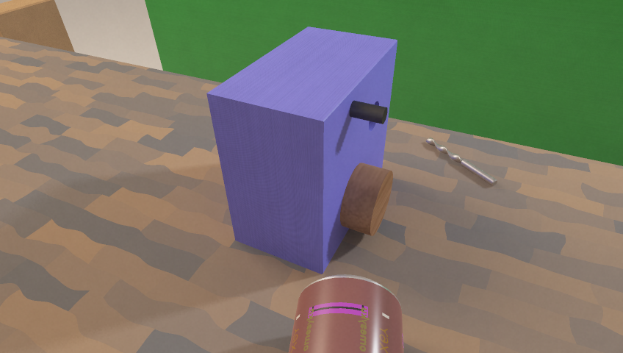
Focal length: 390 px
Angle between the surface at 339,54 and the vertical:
90°
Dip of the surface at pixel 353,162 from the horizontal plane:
90°
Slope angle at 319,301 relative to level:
31°
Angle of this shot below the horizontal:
38°
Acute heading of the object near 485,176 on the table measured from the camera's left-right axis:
59°
